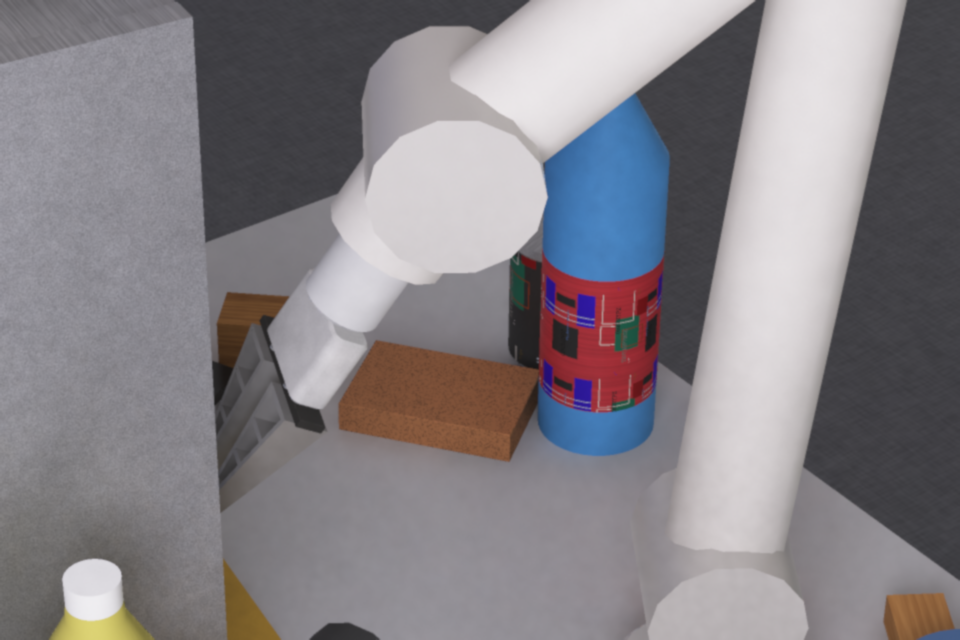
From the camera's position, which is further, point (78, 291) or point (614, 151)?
point (614, 151)

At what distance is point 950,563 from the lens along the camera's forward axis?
3135 mm

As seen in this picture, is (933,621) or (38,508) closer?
(38,508)

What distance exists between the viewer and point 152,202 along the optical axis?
1.367 metres

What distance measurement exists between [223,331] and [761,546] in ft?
1.869

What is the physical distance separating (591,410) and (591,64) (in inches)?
22.19

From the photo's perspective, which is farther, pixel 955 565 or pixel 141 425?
pixel 955 565

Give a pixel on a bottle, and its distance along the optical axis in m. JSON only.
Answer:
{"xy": [603, 284], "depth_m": 1.892}

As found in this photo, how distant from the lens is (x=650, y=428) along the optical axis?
1996mm

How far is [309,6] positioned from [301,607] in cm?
254.8

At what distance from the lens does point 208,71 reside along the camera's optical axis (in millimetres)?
4096

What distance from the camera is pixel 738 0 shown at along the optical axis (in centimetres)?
141.8

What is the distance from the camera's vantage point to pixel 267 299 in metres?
2.067

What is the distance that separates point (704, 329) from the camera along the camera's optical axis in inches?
61.99

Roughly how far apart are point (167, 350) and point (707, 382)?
1.115 feet

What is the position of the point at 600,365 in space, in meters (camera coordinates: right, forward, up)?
(0.087, 1.932, -0.033)

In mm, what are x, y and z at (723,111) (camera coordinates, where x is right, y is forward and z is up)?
(366, 4012, 314)

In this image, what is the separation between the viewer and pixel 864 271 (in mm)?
3652
